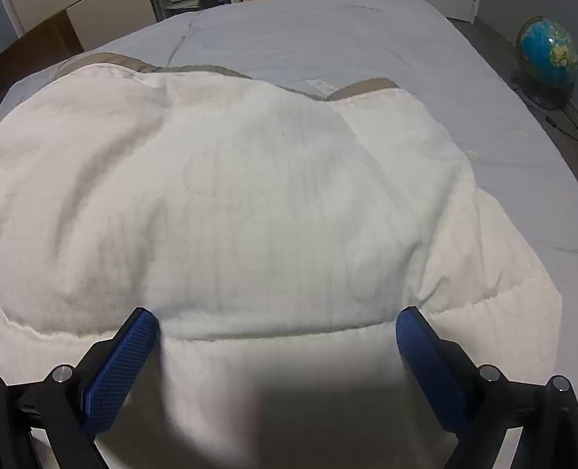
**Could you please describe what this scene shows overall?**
A large piece of white fabric, with some brownish material showing along its far edge, lies on a grey surface. Two gripper fingers reach in from the bottom corners, and a small globe is visible in the upper right.

**How big is the depth gap between the point near (327, 31) and the spot at pixel (502, 185), in m? Leave out the unit.**
0.222

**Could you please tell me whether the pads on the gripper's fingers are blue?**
Yes, the pads on the gripper's fingers are blue.

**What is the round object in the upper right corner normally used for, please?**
Showing the world's geography

